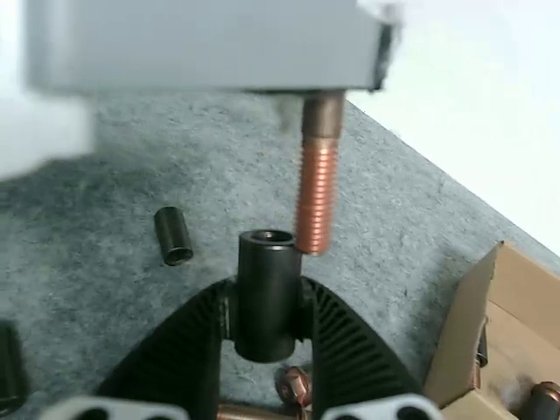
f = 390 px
(1) What's the z-distance of the point at (x=333, y=109) from the camera?
Solution: It's 8.3cm away.
(2) What's the z-distance of the point at (x=428, y=166) from the camera?
Solution: It's 45.0cm away.
(3) What's the z-distance of the point at (x=259, y=105) from the camera?
Solution: It's 40.3cm away.
(4) What's the z-distance of the loose black sleeve at (x=171, y=235) from the camera?
Solution: It's 23.3cm away.
(5) What's the z-distance of the point at (x=500, y=24) from the camera?
Solution: It's 37.6cm away.
(6) What's the z-distance of the point at (x=160, y=257) from the camera?
Solution: It's 23.3cm away.
